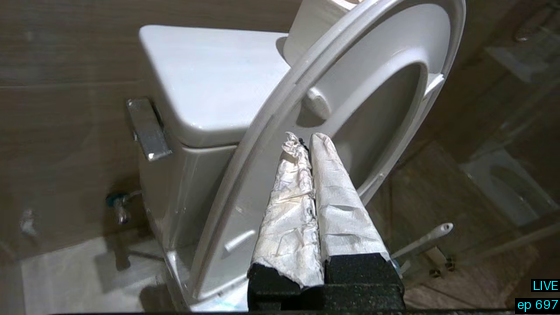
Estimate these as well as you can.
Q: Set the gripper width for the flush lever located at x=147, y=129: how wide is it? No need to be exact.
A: 1 inch.
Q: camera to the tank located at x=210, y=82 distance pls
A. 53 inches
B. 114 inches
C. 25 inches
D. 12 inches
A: D.
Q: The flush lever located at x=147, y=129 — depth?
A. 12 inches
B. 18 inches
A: A.
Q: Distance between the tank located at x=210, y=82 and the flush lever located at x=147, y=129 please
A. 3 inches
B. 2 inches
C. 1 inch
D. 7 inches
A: A.
